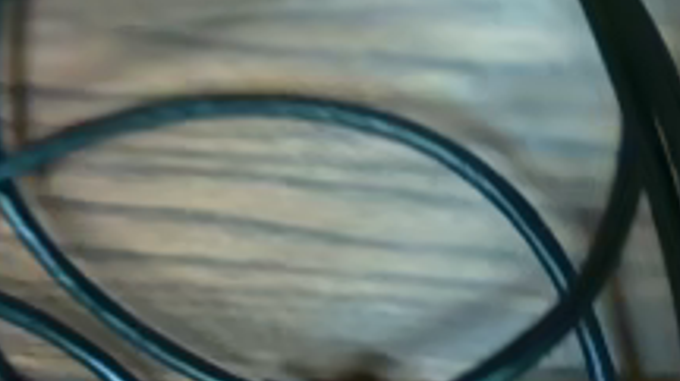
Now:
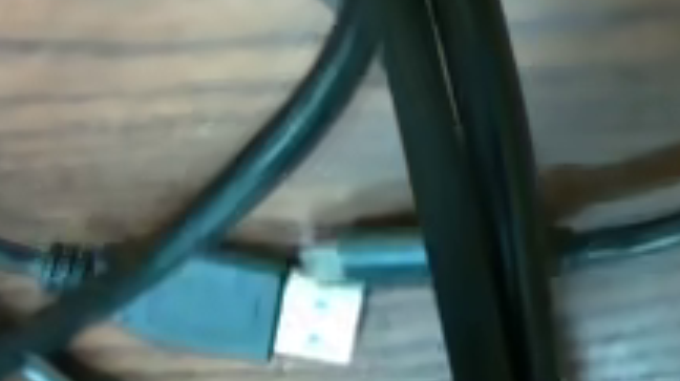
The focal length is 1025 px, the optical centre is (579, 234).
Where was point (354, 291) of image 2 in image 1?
out of view
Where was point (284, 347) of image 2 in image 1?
out of view
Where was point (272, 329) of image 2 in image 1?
out of view
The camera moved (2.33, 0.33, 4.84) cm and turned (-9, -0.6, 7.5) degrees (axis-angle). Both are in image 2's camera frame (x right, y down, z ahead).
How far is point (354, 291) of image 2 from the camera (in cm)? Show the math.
Same point in image 1: out of view, so can't triangulate
Depth by eye ≈ 16.3 cm
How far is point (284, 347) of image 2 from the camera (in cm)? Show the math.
Same point in image 1: out of view, so can't triangulate
Depth by eye ≈ 16.6 cm
